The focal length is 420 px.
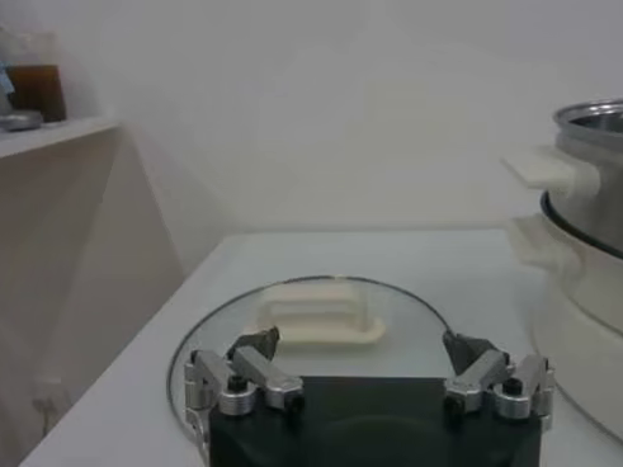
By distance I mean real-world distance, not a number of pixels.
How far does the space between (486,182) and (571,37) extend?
22.9 centimetres

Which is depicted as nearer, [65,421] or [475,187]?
[65,421]

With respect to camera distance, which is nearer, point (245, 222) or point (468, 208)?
point (468, 208)

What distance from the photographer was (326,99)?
641 millimetres

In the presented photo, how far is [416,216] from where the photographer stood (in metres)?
0.68

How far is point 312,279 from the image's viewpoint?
56.3cm

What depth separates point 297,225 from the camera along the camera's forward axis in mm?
726

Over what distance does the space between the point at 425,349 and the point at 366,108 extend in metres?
0.38

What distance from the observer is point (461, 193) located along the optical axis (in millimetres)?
657

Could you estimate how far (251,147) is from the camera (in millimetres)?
691

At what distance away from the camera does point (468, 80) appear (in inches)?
23.36

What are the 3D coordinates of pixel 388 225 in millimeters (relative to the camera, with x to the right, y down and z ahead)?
(132, -14, 697)

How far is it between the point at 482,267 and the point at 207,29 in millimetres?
527

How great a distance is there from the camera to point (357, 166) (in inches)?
26.44

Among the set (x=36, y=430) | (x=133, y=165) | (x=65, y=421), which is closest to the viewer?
(x=65, y=421)

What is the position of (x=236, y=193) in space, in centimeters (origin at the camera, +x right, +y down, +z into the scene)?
(-12.6, -6.8, 72.7)

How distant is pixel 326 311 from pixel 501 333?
193 mm

